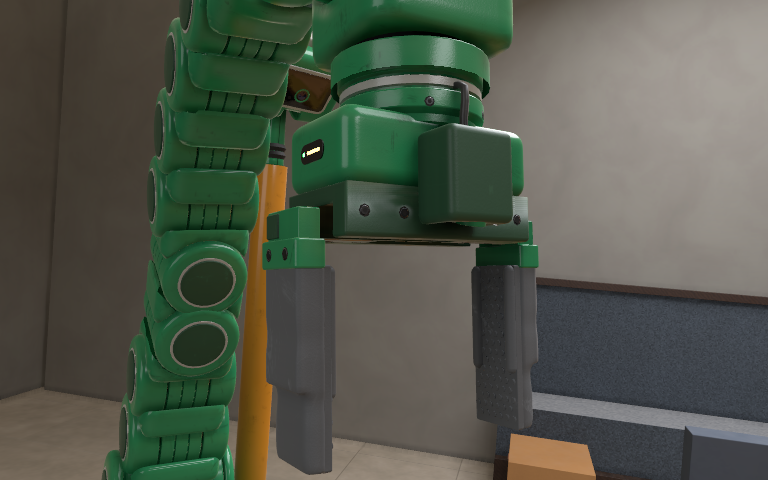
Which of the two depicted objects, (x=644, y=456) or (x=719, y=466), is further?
(x=644, y=456)

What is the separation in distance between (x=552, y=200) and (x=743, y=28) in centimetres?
132.5

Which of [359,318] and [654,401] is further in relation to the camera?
[359,318]

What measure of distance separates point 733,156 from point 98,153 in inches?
156.58

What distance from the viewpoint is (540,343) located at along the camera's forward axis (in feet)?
10.583

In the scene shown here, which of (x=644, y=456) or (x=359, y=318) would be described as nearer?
(x=644, y=456)

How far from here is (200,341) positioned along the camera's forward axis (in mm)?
679

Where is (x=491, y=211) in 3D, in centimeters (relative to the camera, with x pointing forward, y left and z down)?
(21.7, -4.0, -1.1)

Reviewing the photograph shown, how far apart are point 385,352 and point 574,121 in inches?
68.98

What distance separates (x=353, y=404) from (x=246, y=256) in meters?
1.169

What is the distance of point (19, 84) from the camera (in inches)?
151.81

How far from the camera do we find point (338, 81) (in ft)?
0.820

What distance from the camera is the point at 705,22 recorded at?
3.132 metres

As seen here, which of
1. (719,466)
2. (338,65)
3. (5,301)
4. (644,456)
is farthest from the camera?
(5,301)

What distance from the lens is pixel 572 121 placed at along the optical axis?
329.8 cm

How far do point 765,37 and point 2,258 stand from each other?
15.546ft

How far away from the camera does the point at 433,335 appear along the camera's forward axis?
3491 millimetres

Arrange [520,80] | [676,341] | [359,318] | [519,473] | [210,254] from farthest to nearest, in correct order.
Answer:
[359,318]
[520,80]
[676,341]
[519,473]
[210,254]

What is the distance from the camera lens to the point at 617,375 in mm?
3129

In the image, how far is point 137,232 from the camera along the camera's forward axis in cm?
398.4

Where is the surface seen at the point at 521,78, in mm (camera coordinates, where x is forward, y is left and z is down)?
(3365, -796, -935)

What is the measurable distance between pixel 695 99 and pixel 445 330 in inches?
74.03

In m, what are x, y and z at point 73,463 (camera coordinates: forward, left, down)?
(3.009, 1.607, 1.157)
